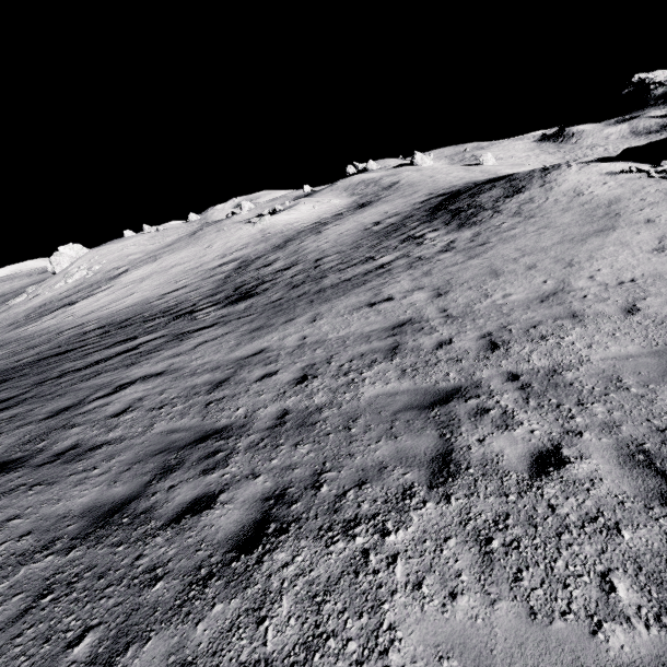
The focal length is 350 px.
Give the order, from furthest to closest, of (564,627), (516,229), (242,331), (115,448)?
(516,229) → (242,331) → (115,448) → (564,627)

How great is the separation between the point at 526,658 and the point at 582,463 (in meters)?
2.31

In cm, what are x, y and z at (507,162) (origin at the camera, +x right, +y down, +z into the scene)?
(3399, -3340, 6734)

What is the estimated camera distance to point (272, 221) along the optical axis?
41.4 m

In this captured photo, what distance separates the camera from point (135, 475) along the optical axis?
5.27 metres

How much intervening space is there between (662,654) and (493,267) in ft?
37.8

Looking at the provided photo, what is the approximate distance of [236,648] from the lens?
2.56 m

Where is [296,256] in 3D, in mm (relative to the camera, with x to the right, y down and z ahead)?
(-2690, -5720, 25764)

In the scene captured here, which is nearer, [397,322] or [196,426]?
[196,426]

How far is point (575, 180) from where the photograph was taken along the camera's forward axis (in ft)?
65.3

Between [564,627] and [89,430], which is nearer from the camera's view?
[564,627]

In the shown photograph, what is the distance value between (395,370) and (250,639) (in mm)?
5175

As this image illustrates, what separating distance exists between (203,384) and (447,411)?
5.86 meters

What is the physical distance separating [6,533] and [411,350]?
713 cm

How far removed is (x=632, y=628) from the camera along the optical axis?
236 cm

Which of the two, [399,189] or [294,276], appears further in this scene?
[399,189]

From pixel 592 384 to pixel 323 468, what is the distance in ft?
14.3

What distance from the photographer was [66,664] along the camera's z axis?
2673mm

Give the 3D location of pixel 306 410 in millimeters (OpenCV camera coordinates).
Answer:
(-481, 1386, 6353)

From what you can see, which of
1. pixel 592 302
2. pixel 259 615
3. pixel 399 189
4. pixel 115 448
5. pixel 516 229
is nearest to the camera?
pixel 259 615

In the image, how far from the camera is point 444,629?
250 centimetres

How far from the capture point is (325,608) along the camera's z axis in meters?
2.75

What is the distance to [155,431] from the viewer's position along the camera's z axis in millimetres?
6740
